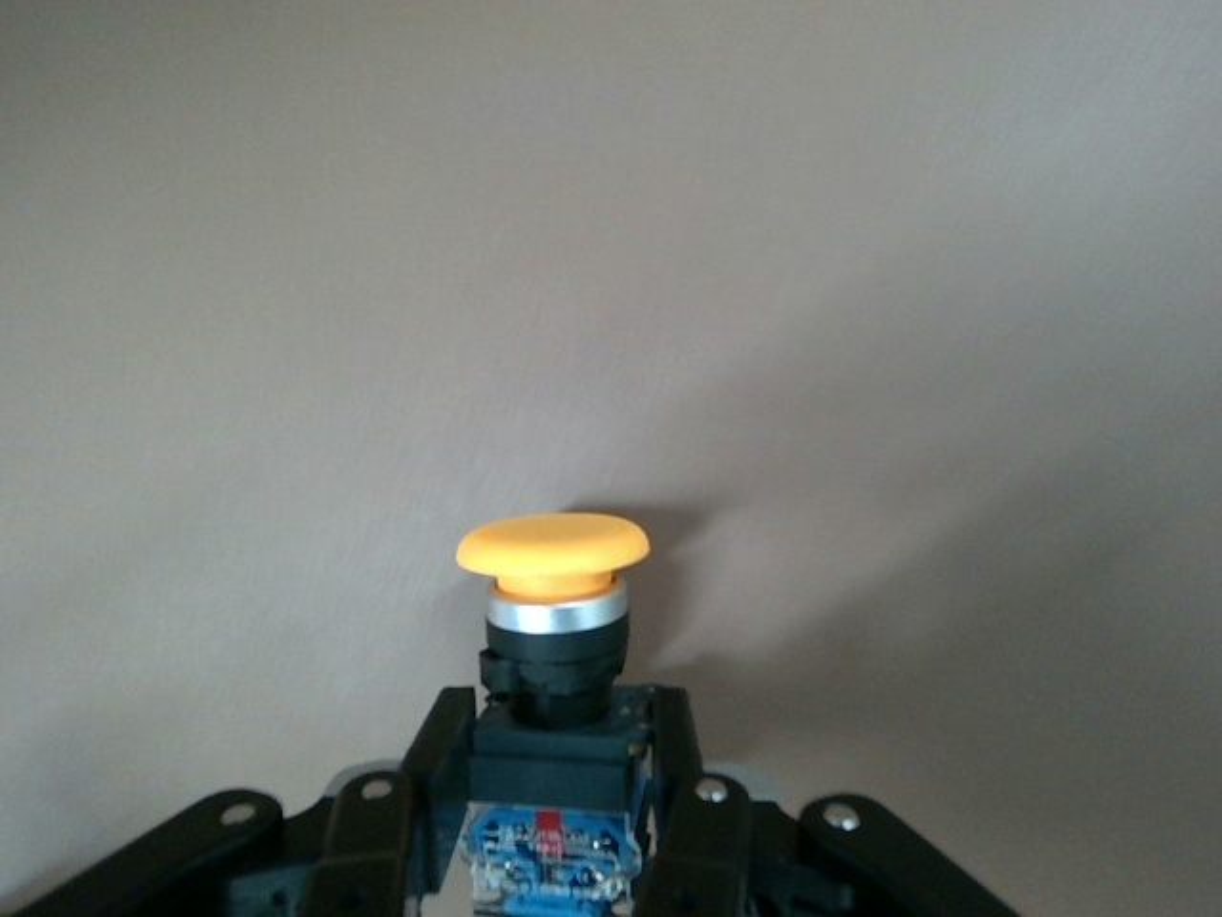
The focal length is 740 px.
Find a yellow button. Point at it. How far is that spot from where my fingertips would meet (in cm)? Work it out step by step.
Where the fingertips would meet: pixel (567, 730), depth ≈ 16.4 cm
Yellow button: pixel (562, 554), depth ≈ 13.9 cm
Forward = object depth - fingertip depth = 13.9 - 16.4 = -2.5 cm
Right of the fingertips ≈ 0.1 cm
Down from the fingertips ≈ -4.2 cm
Straight-line distance = √(forward² + right² + down²) = √((-2.5)² + 0.1² + (-4.2)²) = 4.9 cm
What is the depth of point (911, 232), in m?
0.17
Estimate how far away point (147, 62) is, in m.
0.21
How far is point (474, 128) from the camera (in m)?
0.19
